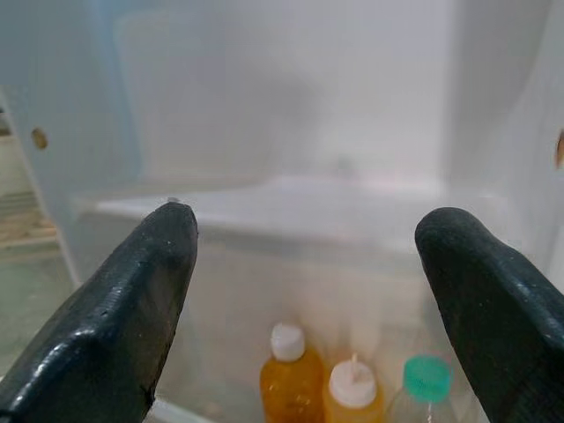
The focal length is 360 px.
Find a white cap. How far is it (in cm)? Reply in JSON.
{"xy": [286, 339], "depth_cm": 31.5}
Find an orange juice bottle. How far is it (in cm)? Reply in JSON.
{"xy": [293, 374], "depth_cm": 31.4}
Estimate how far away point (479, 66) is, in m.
0.19
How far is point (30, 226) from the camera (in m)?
0.58
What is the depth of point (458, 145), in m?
0.21
